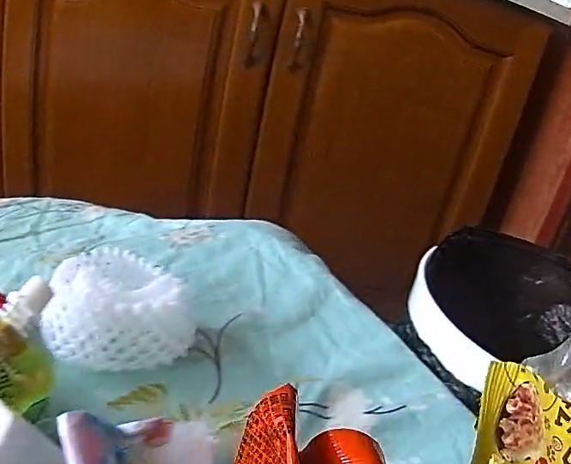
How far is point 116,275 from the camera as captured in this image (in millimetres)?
280

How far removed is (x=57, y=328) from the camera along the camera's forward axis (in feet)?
0.867

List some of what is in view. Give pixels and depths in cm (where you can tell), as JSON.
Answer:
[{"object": "white foam net", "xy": [118, 312]}, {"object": "light-blue flowered cloth", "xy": [204, 248], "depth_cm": 41.4}, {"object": "white-rimmed bin", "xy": [529, 317], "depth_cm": 45.6}]

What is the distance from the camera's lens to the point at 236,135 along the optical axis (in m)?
0.888

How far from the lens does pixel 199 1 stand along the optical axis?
77.4 centimetres

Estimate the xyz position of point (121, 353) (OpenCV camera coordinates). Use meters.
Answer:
(-0.089, 0.062, 0.270)

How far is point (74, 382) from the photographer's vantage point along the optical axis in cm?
26.8

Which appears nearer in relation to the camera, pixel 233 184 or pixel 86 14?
pixel 86 14

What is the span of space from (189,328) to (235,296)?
78mm

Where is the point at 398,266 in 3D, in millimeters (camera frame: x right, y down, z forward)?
(225, 66, 1041)

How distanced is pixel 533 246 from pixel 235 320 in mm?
273

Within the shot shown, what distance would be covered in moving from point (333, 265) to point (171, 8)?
0.566m

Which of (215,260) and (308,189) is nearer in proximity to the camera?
(215,260)

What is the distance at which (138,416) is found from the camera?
254mm

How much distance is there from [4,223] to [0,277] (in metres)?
0.112

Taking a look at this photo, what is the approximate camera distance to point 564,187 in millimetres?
811

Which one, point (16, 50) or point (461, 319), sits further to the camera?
point (16, 50)

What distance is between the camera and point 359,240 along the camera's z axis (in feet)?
3.298
